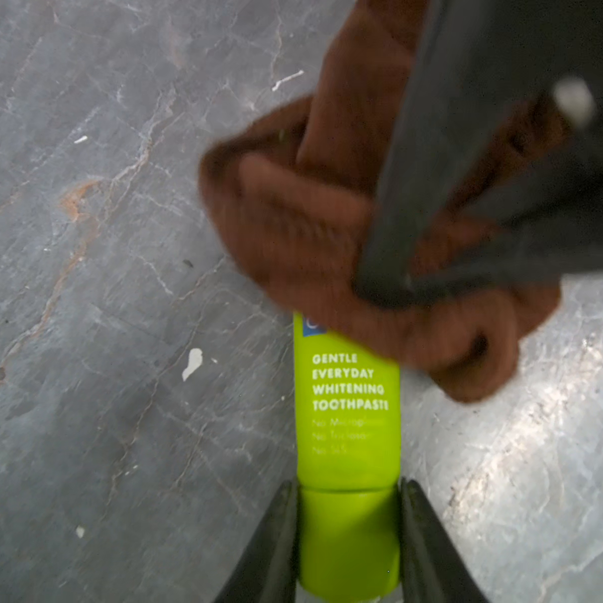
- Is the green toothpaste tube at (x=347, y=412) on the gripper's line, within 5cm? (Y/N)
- Y
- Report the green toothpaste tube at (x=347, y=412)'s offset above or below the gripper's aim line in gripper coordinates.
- 2.4cm up
